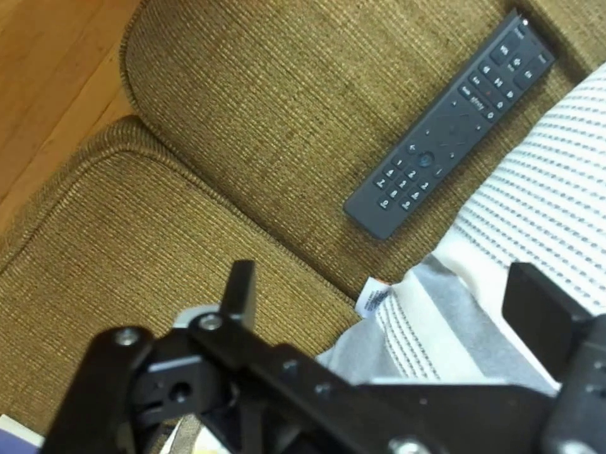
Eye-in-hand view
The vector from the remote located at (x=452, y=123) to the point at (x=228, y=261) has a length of 7.8 inches.
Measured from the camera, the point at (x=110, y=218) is 14.2 inches away.
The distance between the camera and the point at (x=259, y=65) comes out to 13.0 inches.
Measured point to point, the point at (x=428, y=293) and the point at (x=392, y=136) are 4.6 inches apart.
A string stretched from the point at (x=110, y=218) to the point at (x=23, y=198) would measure 25.2 inches.
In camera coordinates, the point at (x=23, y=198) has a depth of 34.3 inches.
